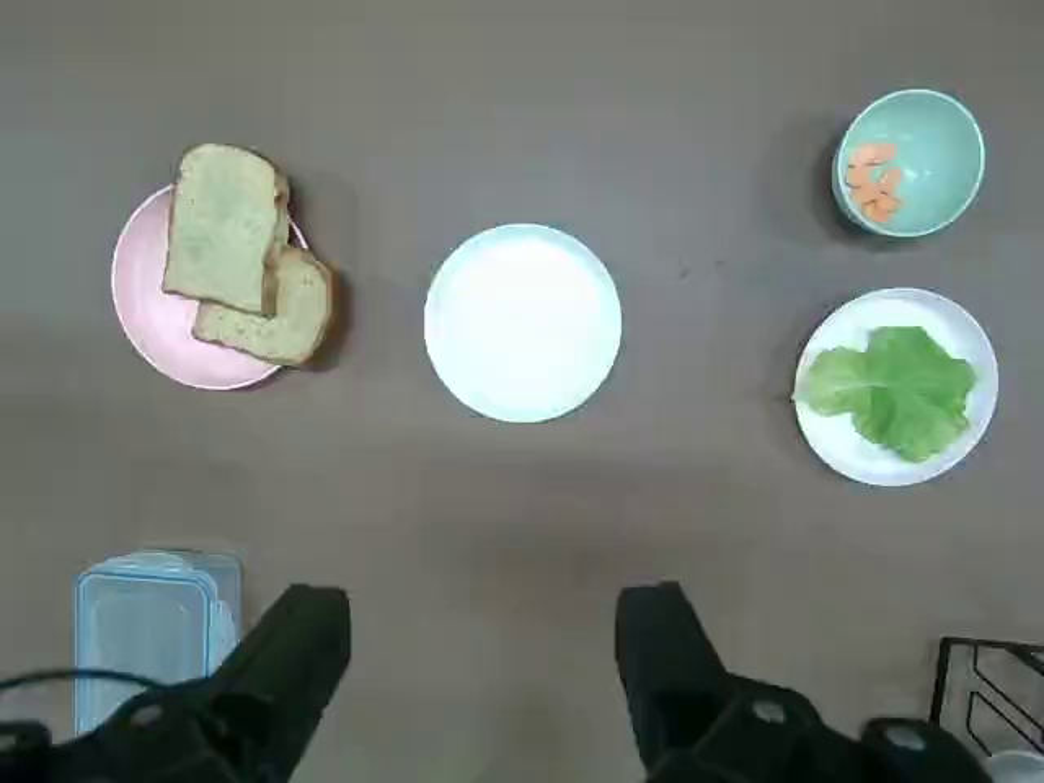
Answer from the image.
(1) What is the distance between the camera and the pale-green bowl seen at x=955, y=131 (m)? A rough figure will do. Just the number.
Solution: 0.54
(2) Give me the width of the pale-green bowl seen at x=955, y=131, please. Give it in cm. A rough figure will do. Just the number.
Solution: 13
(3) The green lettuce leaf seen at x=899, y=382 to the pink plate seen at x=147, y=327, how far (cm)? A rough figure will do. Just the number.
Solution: 72
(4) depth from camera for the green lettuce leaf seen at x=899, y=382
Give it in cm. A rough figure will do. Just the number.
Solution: 58
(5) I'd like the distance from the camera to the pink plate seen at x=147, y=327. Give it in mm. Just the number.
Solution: 615
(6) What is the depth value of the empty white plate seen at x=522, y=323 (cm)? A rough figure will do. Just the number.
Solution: 60
